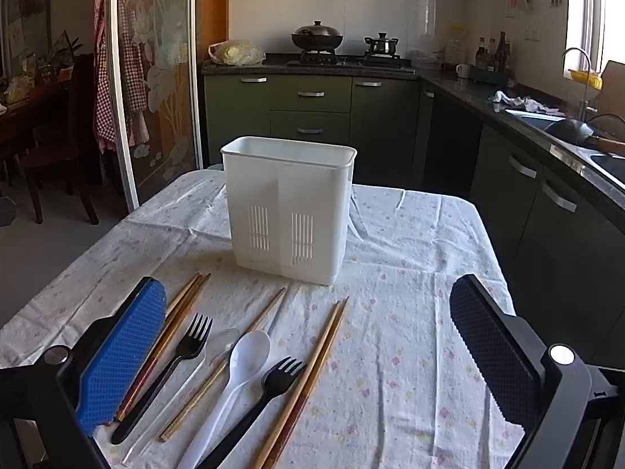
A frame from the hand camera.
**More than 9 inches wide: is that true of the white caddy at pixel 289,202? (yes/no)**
No

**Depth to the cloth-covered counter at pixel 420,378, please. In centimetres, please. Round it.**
29 centimetres from the camera.

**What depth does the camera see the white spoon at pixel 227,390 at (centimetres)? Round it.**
Estimated at 27 centimetres.

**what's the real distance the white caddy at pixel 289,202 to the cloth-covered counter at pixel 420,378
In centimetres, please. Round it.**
Looks like 23 centimetres.

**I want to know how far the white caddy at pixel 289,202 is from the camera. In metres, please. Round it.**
0.38 metres, roughly.

